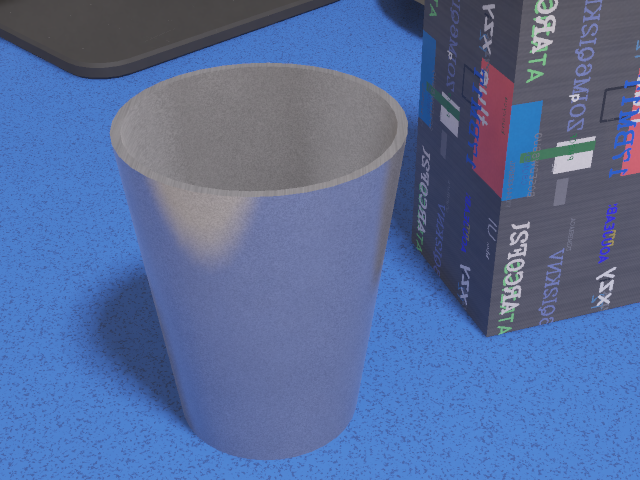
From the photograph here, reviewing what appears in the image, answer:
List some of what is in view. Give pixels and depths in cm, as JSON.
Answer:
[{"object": "cup", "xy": [263, 257], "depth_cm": 27.9}]

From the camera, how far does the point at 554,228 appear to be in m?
0.37

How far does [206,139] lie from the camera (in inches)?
13.39

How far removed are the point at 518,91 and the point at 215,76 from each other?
0.10m

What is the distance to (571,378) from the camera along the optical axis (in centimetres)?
36.8

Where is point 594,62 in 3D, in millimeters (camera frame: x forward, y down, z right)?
(337, -58, 90)

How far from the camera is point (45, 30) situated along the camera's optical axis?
24.49 inches

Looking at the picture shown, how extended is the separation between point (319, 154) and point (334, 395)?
0.262 ft

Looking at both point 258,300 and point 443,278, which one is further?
point 443,278

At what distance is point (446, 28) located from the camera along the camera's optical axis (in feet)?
1.22

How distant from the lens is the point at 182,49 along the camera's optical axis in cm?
60.9

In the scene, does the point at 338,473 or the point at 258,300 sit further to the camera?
the point at 338,473

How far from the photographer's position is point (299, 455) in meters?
0.34

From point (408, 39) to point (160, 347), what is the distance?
322mm

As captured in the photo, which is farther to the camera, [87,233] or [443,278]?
[87,233]

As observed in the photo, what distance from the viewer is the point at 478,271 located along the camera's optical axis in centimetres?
38.2

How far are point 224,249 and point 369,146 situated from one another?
72 mm

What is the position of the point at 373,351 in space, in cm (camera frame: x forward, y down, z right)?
(38.1, 4.1, 2.0)
